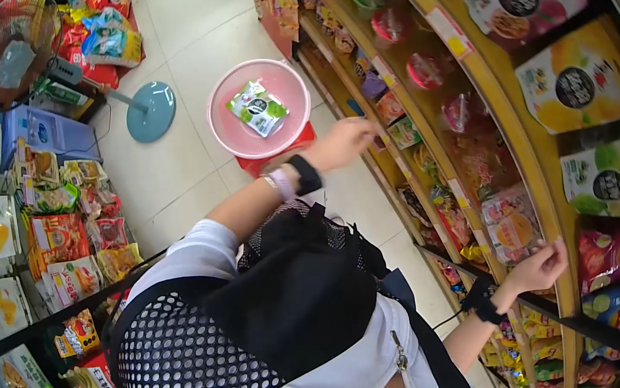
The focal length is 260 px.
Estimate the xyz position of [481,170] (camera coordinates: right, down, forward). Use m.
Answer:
(0.390, -0.049, 0.506)

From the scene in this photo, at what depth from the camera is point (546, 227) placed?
316mm

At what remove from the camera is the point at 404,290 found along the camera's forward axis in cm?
36.7

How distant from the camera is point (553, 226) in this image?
302mm

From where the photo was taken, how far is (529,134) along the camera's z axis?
11.37 inches

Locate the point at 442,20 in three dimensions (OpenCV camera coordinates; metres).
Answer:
(0.197, -0.264, 0.298)

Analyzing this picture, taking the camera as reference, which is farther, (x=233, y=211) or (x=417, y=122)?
(x=417, y=122)

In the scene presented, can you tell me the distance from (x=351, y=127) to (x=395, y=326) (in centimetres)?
31.0

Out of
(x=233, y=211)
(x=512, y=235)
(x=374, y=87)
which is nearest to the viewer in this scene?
(x=233, y=211)

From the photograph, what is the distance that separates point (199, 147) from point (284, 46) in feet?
2.22

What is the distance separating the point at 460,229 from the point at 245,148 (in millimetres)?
766

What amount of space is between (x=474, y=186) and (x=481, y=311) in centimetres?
31.4

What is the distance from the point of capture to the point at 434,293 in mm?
1295

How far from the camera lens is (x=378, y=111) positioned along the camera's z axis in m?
0.81

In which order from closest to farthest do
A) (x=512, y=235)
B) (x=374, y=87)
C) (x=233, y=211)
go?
(x=233, y=211) < (x=512, y=235) < (x=374, y=87)

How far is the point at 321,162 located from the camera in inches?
15.78

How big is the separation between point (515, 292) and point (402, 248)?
3.401 feet

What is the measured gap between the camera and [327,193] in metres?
1.30

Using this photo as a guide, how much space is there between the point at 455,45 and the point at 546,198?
0.29m

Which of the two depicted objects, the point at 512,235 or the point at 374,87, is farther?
the point at 374,87

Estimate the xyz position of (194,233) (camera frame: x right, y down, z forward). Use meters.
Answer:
(-0.143, 0.049, 0.299)

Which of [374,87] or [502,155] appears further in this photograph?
[374,87]

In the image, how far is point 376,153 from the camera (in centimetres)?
114.3
